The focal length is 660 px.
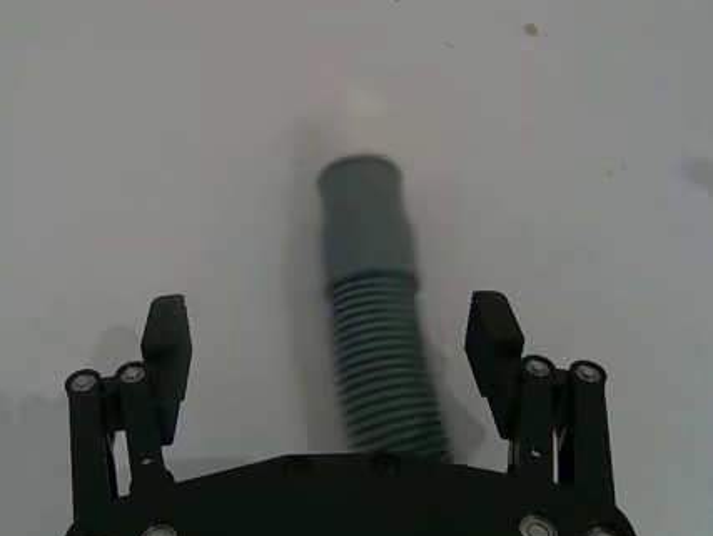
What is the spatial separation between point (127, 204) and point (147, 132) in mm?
30

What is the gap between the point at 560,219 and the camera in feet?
0.67

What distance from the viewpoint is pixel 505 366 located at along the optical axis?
0.15 metres

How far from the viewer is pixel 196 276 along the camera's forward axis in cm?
20.3

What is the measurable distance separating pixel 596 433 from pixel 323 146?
0.13 m

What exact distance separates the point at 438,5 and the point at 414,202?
0.279ft

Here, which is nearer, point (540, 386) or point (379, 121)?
point (540, 386)

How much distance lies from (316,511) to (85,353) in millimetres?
118

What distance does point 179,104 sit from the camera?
0.763 feet

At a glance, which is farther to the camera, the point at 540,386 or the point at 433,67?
the point at 433,67

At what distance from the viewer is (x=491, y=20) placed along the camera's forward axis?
0.778 feet

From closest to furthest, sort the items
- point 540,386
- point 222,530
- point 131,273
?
1. point 222,530
2. point 540,386
3. point 131,273

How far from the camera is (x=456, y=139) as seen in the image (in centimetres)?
21.5

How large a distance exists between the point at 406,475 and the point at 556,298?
0.337 ft

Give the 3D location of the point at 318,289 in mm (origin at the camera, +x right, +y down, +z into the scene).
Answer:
(-12, 6, 200)

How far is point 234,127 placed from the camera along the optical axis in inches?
8.93

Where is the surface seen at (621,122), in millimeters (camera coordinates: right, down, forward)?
(88, -48, 223)

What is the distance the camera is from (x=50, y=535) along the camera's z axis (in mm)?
168

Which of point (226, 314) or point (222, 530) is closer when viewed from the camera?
point (222, 530)

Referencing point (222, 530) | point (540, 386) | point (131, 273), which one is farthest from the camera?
point (131, 273)

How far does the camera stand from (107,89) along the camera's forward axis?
239 millimetres

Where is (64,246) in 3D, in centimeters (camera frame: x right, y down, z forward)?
(-9.6, -0.7, 20.8)

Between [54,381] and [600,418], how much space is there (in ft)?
0.48
